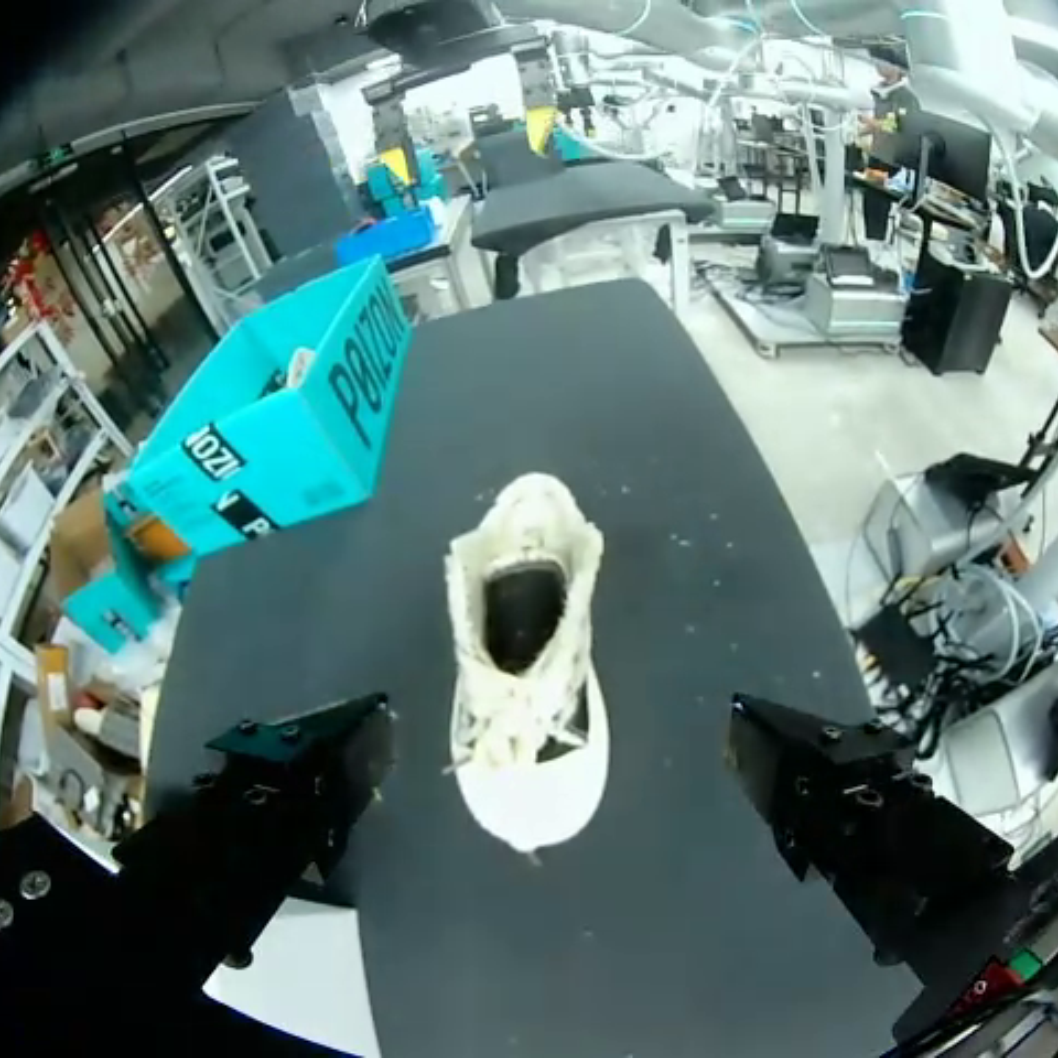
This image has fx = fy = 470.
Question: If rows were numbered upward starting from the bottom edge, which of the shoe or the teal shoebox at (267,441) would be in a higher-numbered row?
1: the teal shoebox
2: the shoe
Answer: 1

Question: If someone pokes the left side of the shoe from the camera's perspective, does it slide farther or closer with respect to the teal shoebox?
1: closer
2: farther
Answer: 2

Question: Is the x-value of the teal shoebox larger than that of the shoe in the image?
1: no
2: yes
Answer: 1

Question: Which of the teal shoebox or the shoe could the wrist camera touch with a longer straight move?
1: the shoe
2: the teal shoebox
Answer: 2

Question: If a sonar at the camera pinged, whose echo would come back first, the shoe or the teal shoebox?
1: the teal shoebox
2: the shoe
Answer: 2

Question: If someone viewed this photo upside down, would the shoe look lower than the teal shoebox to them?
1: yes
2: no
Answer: 2

